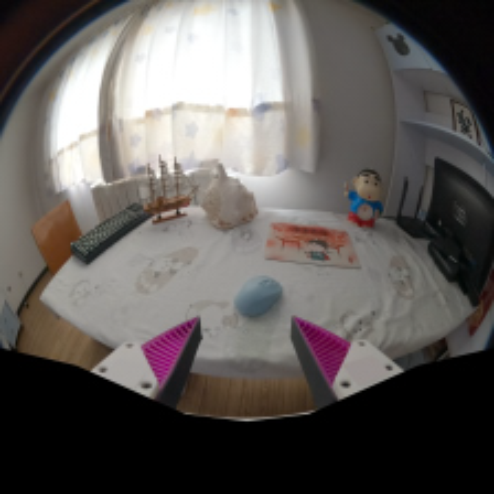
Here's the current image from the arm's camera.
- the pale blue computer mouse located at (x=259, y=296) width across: 6 centimeters
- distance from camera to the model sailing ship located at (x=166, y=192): 60 centimeters
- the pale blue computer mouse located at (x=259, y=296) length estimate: 9 centimeters
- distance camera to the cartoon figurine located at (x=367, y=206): 58 centimeters
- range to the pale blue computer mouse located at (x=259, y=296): 33 centimeters
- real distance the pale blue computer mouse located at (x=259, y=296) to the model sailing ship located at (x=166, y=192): 49 centimeters
